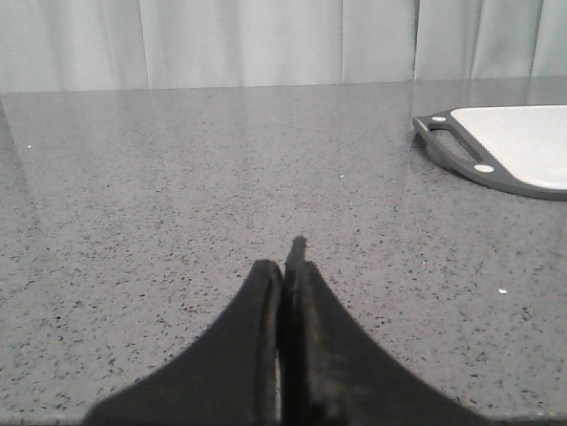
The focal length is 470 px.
Q1. How far into the scene is the cutting board at (517, 153), counting from the camera (millimeters)? Format: JSON
A1. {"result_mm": 431}

Q2. How far do you reckon the spot at (75, 223) is from the cutting board at (517, 153) (millimeters)? Format: JSON
A2. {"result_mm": 383}

Q3. Which is farther from the spot the photo was taken from, the spot at (104, 377) or the spot at (528, 53)? Format: JSON
A3. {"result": "spot at (528, 53)"}

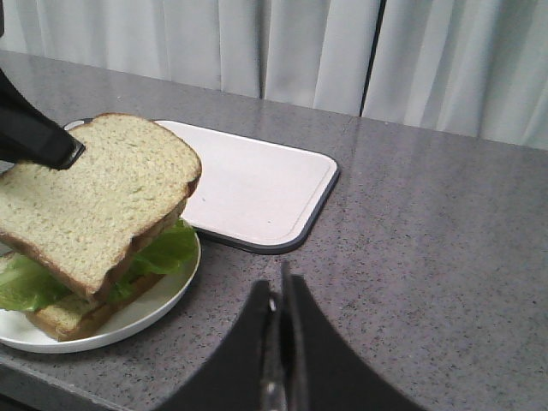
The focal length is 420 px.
Q4. How far into the scene is the plate at (146, 312), counting from the camera (millimeters)? Format: JSON
A4. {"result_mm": 328}

Q5. How far do you reckon the spot at (96, 163) is from the plate at (146, 312) (millimeters)? Format: JSON
A5. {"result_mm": 120}

Q6. Which is farther from the spot the photo was taken from, the spot at (36, 59) or the spot at (108, 95)? Format: JSON
A6. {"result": "spot at (36, 59)"}

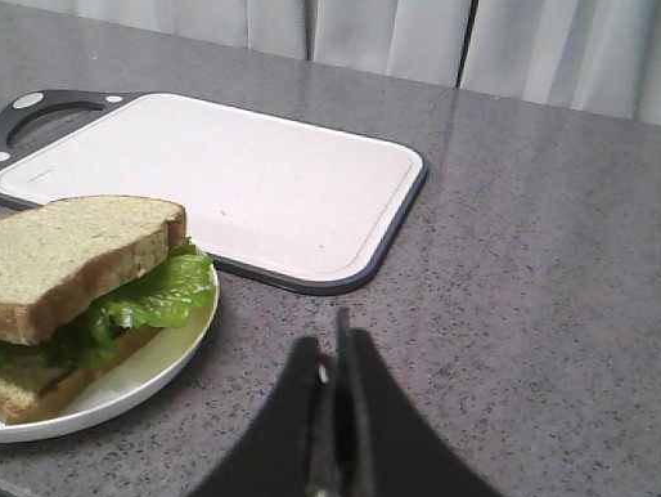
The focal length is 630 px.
Q7. How far into the scene is the spot at (567, 330), counting from the camera (millimeters)? Format: JSON
A7. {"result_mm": 408}

Q8. How far do you reckon the lettuce at (158, 292) is from the plate at (133, 384) (millimeters)? Format: JSON
A8. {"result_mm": 48}

Q9. Which is farther from the spot the photo was taken from, the spot at (506, 379) or the top bread slice at (43, 260)? Format: JSON
A9. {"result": "spot at (506, 379)"}

